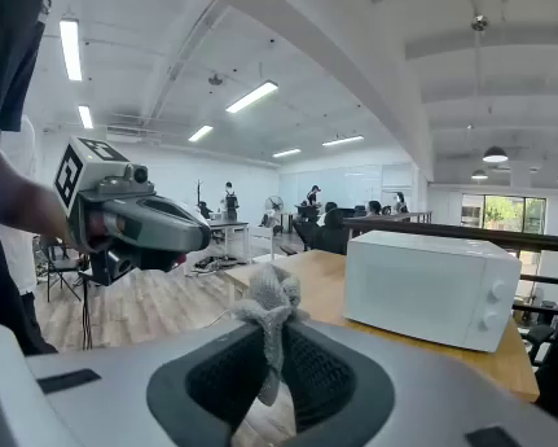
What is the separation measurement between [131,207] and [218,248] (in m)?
4.91

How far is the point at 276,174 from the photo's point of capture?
717.7 cm

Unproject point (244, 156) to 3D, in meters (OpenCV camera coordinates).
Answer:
(-1.242, -2.388, 6.685)

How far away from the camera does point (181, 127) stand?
5.24 m

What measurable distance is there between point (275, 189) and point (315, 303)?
666.8 centimetres

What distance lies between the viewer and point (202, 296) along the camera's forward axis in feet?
7.42

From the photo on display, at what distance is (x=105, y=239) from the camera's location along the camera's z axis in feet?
0.56

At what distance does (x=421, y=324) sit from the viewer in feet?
1.38

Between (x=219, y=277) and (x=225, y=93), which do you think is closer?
(x=219, y=277)

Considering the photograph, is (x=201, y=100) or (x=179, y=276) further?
(x=201, y=100)

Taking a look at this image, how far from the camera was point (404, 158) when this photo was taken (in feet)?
15.90

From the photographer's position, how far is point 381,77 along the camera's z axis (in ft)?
5.21

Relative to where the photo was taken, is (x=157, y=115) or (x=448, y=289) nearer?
(x=448, y=289)

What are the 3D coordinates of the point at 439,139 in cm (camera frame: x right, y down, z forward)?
(487.8, -255.8, 469.4)

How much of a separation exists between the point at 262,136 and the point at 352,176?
135.20 inches

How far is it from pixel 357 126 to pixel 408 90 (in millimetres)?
2944

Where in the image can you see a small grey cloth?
(271,294)

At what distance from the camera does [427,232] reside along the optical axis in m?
1.03
